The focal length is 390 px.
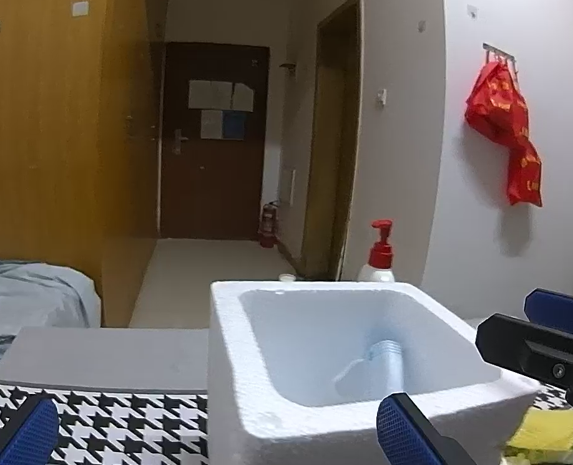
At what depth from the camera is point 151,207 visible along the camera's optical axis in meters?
3.08

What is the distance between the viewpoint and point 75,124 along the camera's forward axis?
1.16 meters

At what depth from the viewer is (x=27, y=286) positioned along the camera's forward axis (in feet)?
3.54

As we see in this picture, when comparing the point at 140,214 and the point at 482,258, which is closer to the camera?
the point at 482,258

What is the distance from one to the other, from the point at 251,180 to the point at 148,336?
3480 mm

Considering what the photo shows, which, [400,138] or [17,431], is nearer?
[17,431]

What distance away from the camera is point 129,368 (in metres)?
0.41

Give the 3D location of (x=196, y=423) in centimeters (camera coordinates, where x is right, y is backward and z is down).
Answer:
(-8.5, -34.1, 19.0)

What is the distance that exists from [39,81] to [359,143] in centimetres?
164.9

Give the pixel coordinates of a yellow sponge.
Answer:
(547, 434)

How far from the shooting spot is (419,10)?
1.46 meters

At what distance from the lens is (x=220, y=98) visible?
3.65 meters

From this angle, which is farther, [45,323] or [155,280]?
[155,280]

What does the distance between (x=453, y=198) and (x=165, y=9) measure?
3102 millimetres

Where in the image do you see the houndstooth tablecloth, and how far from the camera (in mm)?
(113,412), 333 mm

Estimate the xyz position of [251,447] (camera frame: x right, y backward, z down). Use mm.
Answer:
(-11, -132, 83)

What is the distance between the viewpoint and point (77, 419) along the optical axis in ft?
1.01

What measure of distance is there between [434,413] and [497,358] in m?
0.05

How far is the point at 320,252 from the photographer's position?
9.836ft
